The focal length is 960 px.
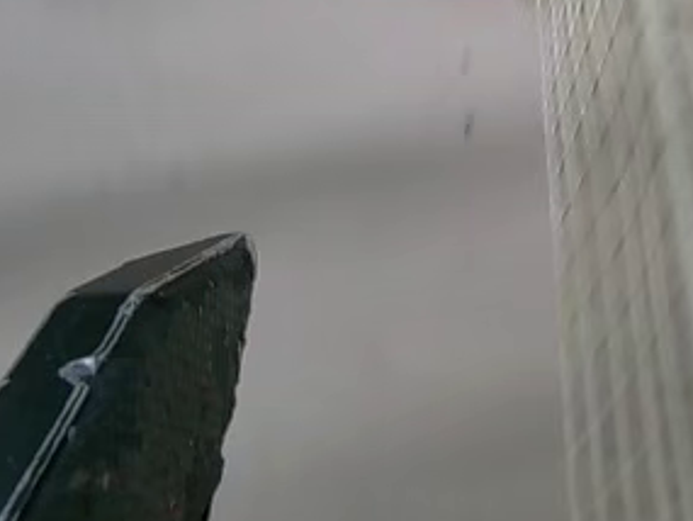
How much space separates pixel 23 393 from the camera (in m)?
0.070

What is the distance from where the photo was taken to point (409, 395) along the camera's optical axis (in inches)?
8.32

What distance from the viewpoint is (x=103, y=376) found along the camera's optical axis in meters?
0.072

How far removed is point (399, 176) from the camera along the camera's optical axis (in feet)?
0.812

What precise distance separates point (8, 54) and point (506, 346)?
6.06 inches

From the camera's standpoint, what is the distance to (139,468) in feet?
0.253

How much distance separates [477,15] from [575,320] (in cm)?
11.0

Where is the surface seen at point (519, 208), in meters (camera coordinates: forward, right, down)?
(0.243, 0.044, -0.013)

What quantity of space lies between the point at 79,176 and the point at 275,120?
0.165 ft

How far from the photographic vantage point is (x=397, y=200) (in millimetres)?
243

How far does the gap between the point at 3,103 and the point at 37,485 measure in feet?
0.685

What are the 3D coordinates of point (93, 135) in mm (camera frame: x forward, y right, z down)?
(251, -63, -32)

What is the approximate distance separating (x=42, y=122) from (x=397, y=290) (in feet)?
0.330

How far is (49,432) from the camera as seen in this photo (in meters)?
0.068

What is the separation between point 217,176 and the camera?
245mm

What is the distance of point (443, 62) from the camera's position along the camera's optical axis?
0.896 feet

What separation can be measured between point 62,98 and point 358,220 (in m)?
0.085

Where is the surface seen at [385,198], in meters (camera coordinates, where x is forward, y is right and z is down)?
(0.243, 0.010, -0.016)
